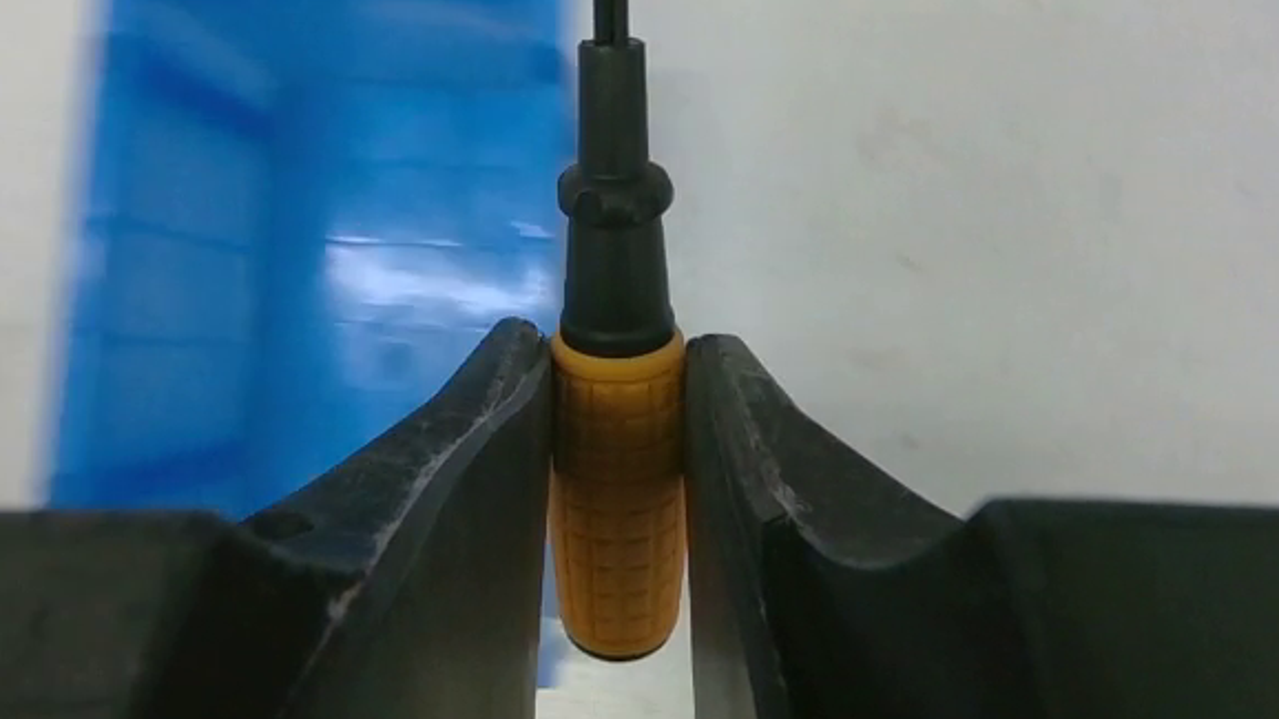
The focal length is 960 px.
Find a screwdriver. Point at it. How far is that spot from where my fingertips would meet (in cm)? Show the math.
Where the fingertips would meet: at (616, 342), depth ≈ 14.9 cm
Screwdriver: at (614, 341), depth ≈ 12.5 cm
Ahead = object depth − fingertip depth = 12.5 − 14.9 = -2.4 cm
Right of the fingertips ≈ 0.0 cm
Down from the fingertips ≈ -0.3 cm
Distance = √(ahead² + right² + down²) = √((-2.4)² + 0.0² + (-0.3)²) = 2.4 cm
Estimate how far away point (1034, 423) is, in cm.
38.1
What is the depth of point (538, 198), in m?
0.393
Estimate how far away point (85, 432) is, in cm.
30.2
